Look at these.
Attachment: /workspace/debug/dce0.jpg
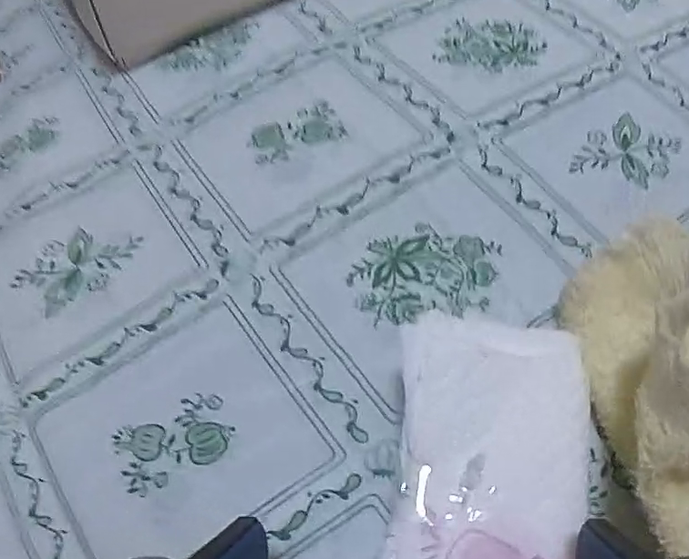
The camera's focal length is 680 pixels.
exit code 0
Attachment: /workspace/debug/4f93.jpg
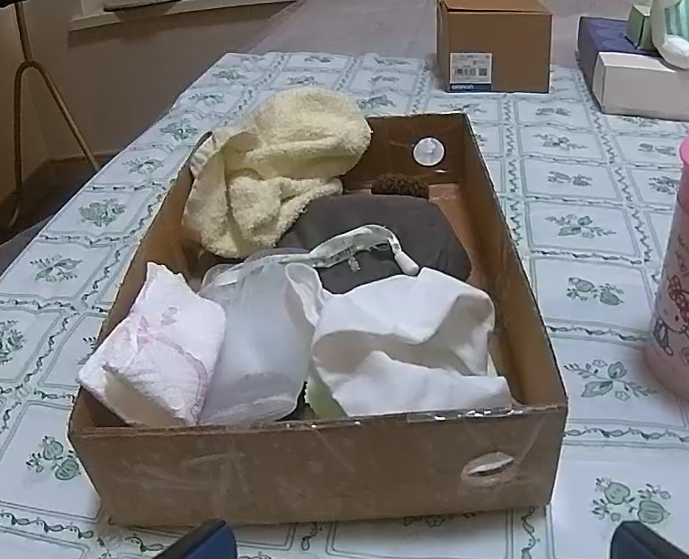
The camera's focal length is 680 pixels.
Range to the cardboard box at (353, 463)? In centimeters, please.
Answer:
27.7
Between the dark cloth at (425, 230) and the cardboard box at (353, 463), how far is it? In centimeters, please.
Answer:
19.6
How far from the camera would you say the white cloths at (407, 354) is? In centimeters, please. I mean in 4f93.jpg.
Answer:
32.1
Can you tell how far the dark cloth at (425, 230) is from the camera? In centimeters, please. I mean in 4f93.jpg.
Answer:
43.3
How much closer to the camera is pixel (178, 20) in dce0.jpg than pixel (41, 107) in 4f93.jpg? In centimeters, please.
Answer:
143.4
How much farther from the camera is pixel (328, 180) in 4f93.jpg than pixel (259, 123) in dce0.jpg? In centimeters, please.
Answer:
23.0
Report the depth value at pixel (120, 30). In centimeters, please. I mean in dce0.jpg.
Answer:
29.7
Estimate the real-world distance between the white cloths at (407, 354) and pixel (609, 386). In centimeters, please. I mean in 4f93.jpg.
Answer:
13.0
